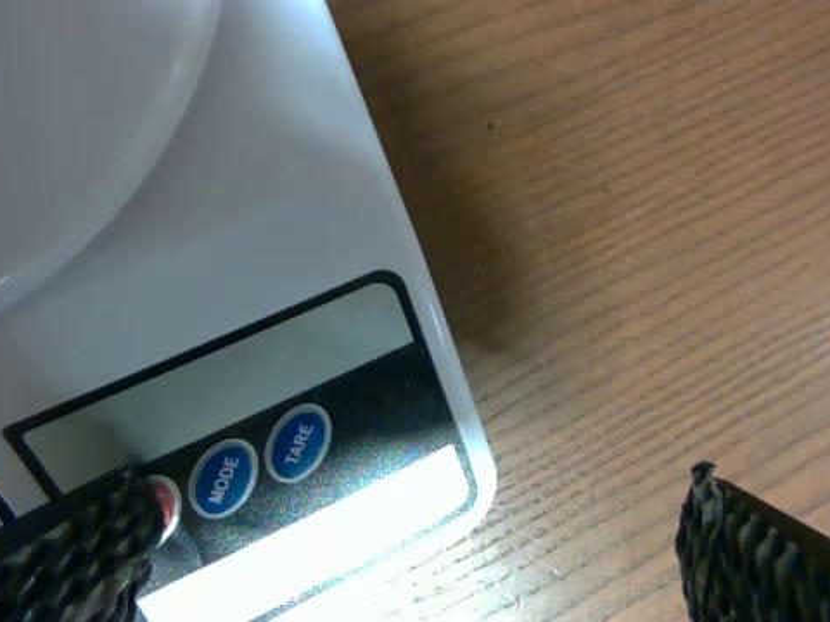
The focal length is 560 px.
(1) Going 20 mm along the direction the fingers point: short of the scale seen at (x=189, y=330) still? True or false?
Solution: false
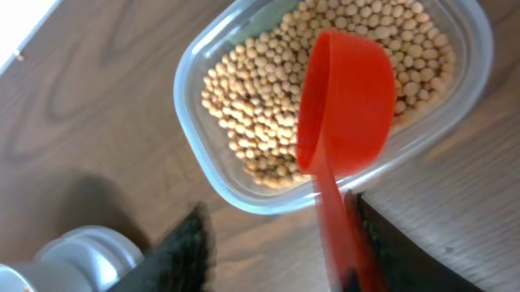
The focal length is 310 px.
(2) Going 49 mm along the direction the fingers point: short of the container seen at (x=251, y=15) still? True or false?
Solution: true
